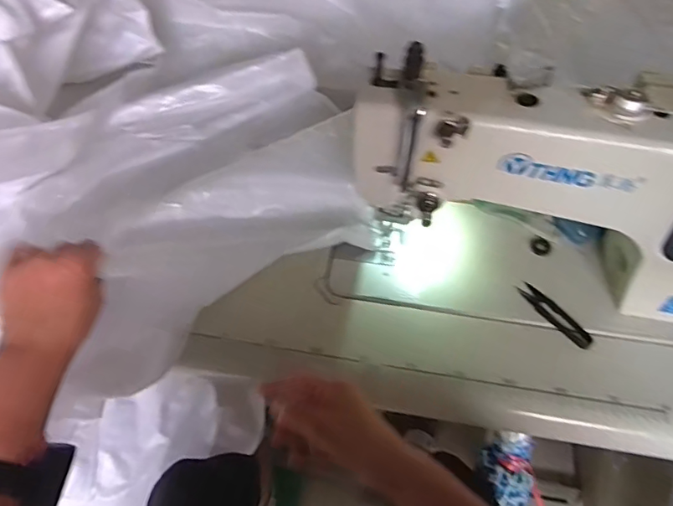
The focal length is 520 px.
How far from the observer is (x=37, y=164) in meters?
0.60

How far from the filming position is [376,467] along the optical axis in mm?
429

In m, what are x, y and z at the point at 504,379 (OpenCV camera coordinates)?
(0.176, 0.132, 0.542)

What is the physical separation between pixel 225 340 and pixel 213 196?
0.16 meters

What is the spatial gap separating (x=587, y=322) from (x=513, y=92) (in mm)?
275

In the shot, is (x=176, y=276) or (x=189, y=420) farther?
(x=189, y=420)

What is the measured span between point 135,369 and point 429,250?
1.208 feet

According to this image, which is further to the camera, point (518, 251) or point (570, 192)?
point (518, 251)

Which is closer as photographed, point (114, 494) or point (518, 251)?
point (518, 251)

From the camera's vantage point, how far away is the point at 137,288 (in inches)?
21.98

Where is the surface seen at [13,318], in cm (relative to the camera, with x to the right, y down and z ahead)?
(-26.4, 5.4, 42.2)

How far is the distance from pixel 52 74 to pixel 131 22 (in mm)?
160

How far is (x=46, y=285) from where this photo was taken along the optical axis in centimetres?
43.0

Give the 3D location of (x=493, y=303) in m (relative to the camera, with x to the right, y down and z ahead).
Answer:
(0.181, 0.058, 0.595)

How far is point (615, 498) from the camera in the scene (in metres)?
1.06

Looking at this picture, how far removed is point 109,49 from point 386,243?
1.758ft

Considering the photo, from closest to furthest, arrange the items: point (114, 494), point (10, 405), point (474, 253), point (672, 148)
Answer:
point (10, 405)
point (672, 148)
point (474, 253)
point (114, 494)

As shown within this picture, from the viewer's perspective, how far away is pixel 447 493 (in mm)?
412

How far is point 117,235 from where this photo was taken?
554mm

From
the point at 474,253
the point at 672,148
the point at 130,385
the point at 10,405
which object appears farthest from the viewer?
the point at 474,253

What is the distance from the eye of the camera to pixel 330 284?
24.26 inches

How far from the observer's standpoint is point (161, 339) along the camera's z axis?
560mm

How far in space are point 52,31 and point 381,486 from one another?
25.77 inches
